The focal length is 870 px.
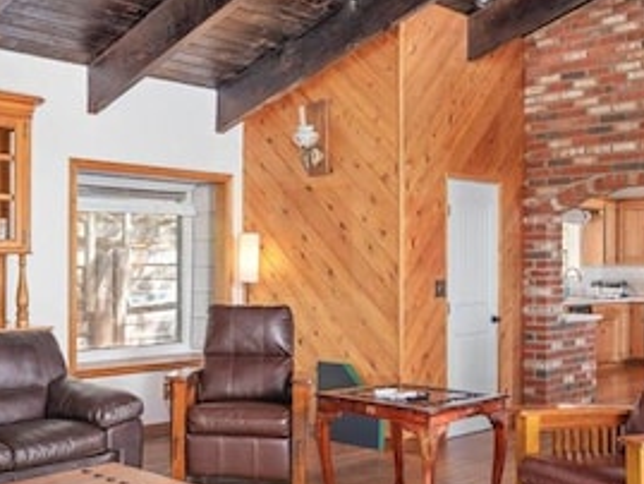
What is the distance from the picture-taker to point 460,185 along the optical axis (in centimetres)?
671

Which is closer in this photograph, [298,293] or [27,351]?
[27,351]

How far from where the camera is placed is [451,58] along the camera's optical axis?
6628mm

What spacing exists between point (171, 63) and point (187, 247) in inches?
64.1

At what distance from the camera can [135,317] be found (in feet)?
23.0

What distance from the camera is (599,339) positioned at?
10.4 meters

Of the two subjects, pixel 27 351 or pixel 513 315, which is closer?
pixel 27 351

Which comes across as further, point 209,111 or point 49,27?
point 209,111

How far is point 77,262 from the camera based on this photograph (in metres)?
6.25

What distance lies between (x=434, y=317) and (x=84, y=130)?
2831 millimetres

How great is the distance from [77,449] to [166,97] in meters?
3.20

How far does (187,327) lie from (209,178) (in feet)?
4.23

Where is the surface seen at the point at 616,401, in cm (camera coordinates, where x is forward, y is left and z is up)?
(839, -274, -150)

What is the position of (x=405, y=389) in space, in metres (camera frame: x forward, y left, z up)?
(4.92, -0.46, -0.83)

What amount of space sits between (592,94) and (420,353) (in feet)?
7.98

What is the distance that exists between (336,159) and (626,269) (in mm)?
6046

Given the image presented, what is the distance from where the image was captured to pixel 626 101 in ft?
22.2

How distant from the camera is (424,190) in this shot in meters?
6.30

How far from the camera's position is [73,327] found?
6.02 meters

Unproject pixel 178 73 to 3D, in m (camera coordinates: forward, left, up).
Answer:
(6.61, 1.09, 1.27)

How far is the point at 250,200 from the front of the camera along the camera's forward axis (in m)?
7.17
